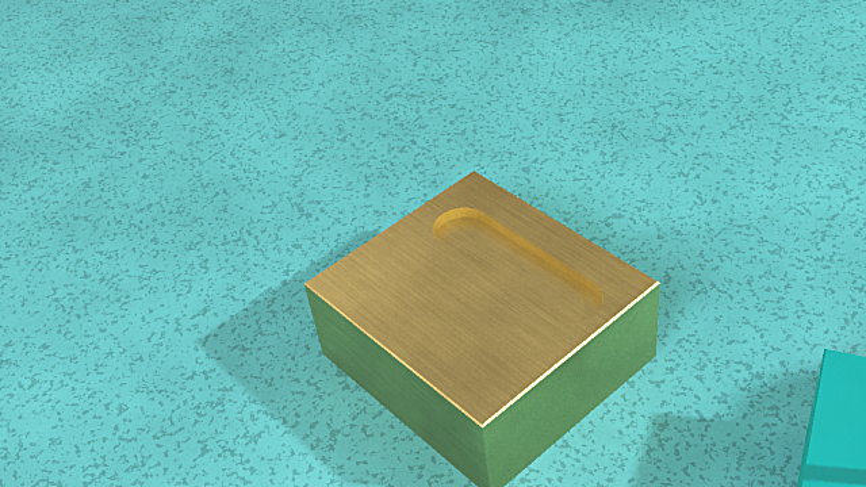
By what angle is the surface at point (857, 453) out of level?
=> 0 degrees.
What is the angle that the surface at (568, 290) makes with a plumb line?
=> 90 degrees.
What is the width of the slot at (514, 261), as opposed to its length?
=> 21 millimeters.
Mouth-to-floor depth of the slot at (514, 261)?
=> 5 millimeters.
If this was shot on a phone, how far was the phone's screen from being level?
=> 47 degrees.
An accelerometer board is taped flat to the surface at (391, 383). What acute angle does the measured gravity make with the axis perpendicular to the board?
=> 90 degrees.
